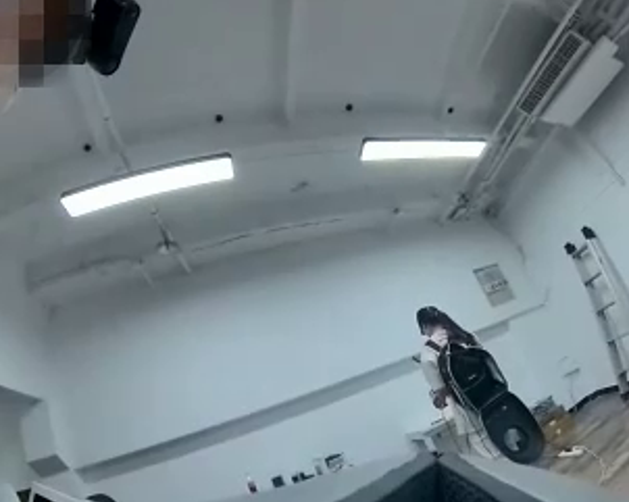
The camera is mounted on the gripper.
The camera sees pixel column 573, row 315 at a depth of 10.0 ft.
For pixel column 598, row 219 versus pixel column 580, row 88, the deeper object is pixel column 598, row 219.
Pixel column 321, row 386 sits 10.1 ft from the camera.
The direct distance between pixel column 405, row 432 and pixel column 178, row 421 works out to 7.5 ft.
The vector from pixel column 598, row 219 to pixel column 532, row 382 has a length of 7.3 ft.
Relative to the camera, pixel column 405, row 432 sits at a depth of 9.3 ft.
The distance between the lens and pixel column 178, row 421 is 9.5 ft.
The range from the camera to pixel column 532, row 382 is 9.9 ft.
